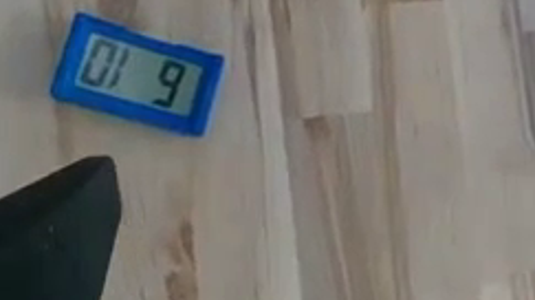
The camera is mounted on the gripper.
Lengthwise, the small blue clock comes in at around 6.1 centimetres.
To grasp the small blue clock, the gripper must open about 3.3 centimetres.
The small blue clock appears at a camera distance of 28.9 centimetres.
